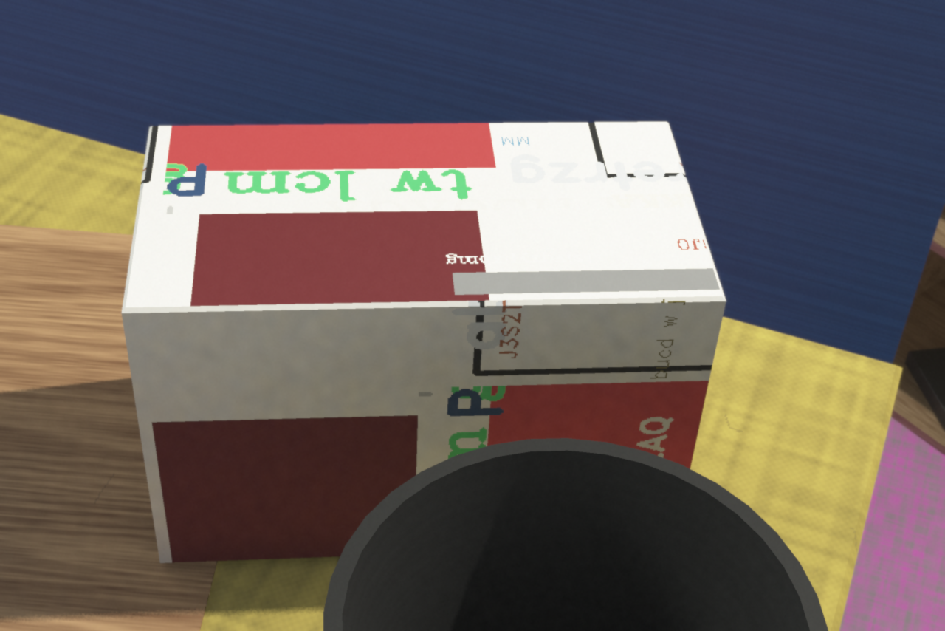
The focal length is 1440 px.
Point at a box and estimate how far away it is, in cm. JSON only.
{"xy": [401, 314], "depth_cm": 29.2}
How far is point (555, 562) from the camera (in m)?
0.270
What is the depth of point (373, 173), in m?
0.324
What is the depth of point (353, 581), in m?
0.234
